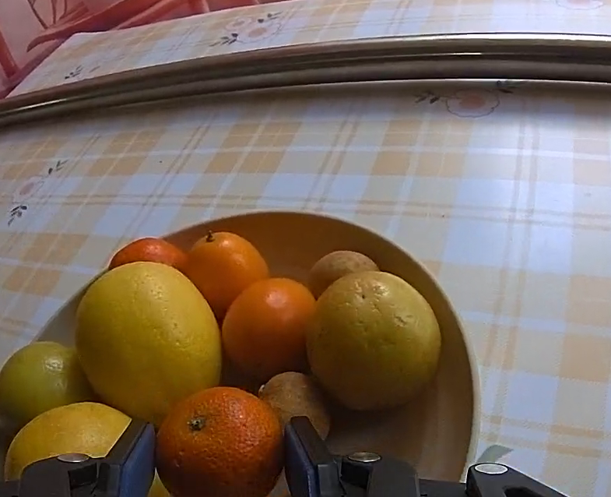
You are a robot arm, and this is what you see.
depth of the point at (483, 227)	256 mm
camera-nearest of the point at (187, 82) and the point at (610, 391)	The point at (610, 391)
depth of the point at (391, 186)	292 mm
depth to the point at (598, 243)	230 mm
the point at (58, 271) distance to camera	325 mm
